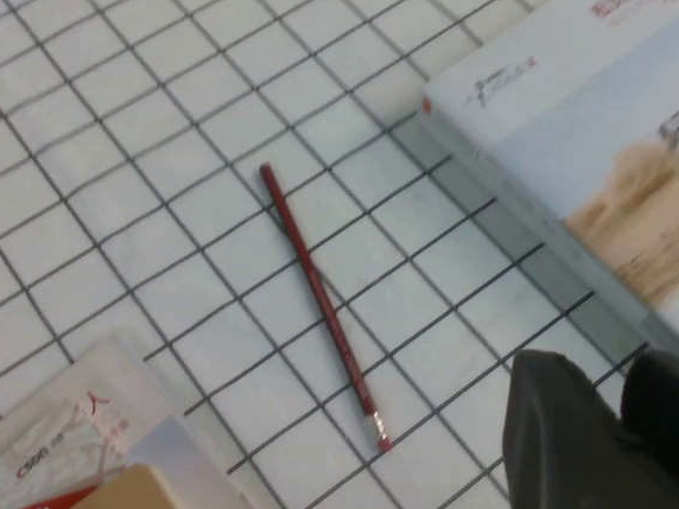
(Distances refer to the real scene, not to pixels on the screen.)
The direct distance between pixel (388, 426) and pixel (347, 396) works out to 2.7 cm.
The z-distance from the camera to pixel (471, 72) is 43.4 cm.
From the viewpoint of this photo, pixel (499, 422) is 38.5 cm away.
